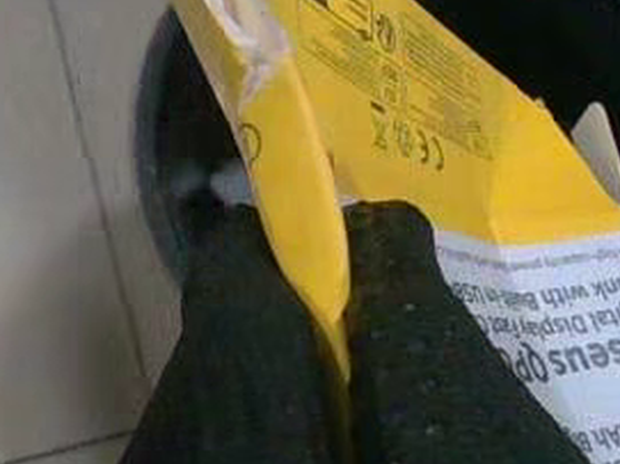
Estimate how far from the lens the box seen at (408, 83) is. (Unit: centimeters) 14.6 centimeters.
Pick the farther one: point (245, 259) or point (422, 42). Point (422, 42), it's more distant.
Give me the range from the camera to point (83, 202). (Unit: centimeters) I'd say 67.0 centimeters.
